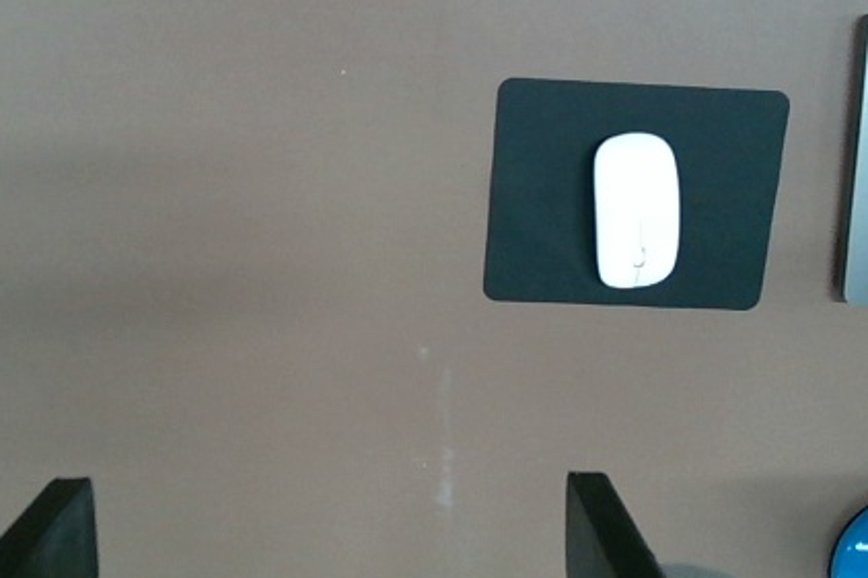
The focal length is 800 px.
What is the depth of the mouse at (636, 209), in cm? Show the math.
True span ≈ 10.9 cm
Edges: (636, 132), (636, 286)
Span in pixels = 286 - 132 = 154 px
Distance from the camera = focal length * true span / span in pixels = 800 * 10.9 / 154 = 56.6 cm
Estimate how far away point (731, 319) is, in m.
0.592
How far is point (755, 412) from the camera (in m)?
0.609
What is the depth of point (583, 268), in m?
0.580
